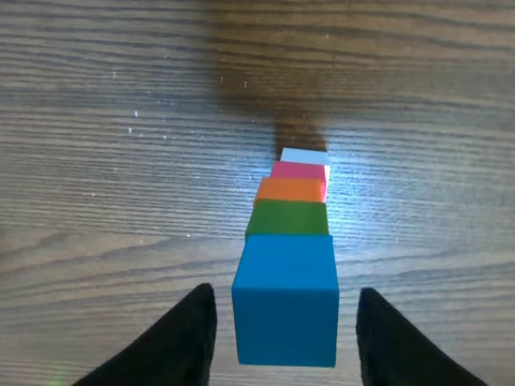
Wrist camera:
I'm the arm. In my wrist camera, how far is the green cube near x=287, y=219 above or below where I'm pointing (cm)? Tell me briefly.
You need 1.2 cm up.
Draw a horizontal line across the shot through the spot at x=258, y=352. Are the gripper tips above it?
Yes.
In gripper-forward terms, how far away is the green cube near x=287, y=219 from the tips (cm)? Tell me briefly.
2.6 cm ahead.
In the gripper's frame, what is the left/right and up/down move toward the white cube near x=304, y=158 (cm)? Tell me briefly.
You'd go 0.8 cm right and 0.0 cm up.
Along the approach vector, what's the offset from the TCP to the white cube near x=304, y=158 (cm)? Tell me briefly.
Around 10.9 cm to go.
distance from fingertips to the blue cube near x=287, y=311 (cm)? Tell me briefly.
About 1.4 cm from the blue cube near x=287, y=311.
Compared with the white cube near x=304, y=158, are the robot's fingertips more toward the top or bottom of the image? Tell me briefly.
The robot's fingertips are nearer the bottom of the image than the white cube near x=304, y=158.
